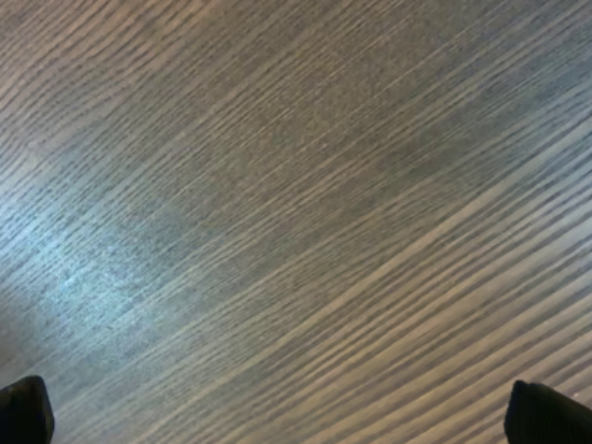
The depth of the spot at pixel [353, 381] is 212 mm.
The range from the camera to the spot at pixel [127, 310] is 214 mm.
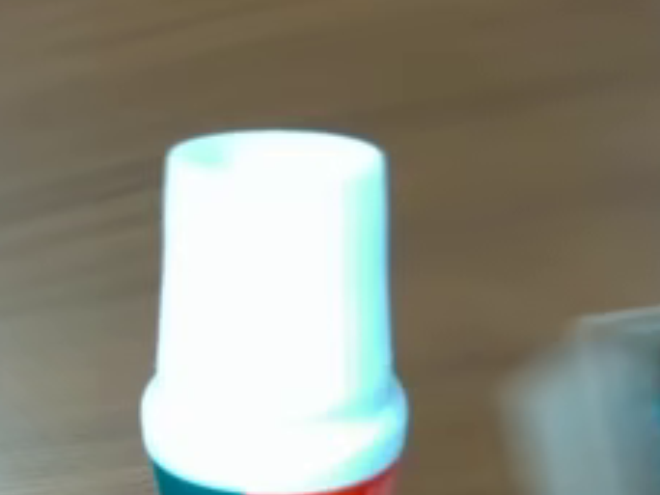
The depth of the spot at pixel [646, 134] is 377 mm.
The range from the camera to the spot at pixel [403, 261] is 354 mm.
